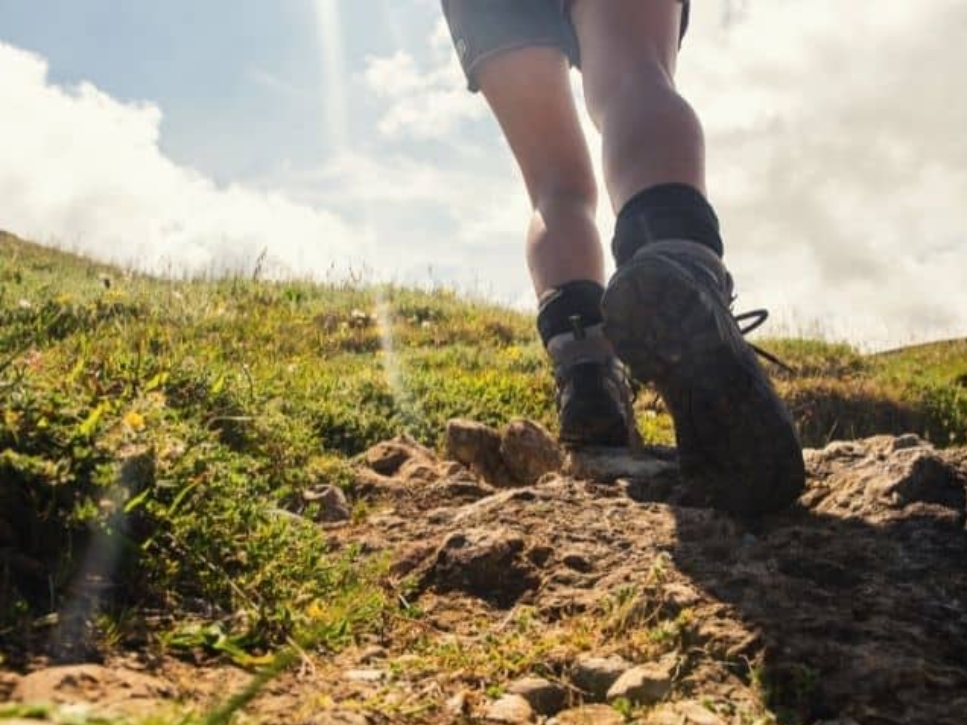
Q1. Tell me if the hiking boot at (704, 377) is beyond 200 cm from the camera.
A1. no

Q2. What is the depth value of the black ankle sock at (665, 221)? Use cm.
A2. 110.2

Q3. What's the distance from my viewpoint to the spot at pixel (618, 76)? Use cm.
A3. 118.8

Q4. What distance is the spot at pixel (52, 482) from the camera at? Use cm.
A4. 80.7

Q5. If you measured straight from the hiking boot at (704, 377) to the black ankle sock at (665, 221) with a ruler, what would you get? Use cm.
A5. 18.4

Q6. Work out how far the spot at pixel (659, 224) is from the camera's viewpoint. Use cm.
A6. 110.1

